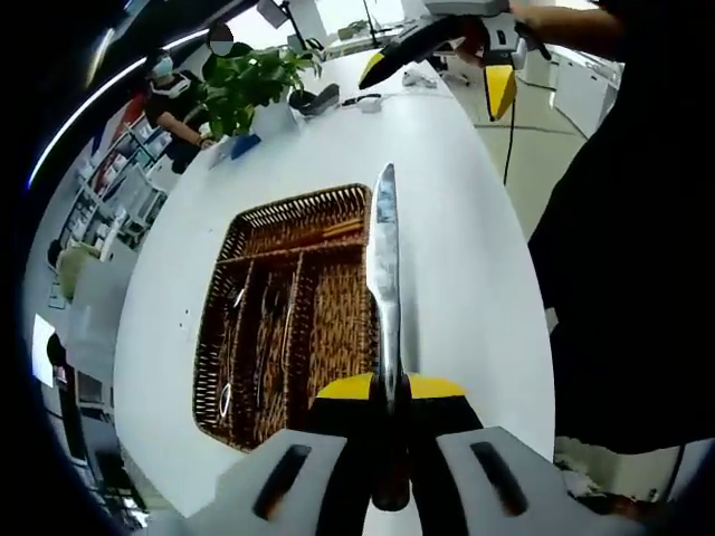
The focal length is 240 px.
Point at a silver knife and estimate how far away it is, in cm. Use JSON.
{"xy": [383, 239], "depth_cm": 14.0}
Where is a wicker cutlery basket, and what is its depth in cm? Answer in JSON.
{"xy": [259, 369], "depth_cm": 26.3}
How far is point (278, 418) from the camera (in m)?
0.230
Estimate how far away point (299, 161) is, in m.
0.463
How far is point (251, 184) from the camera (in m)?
0.472
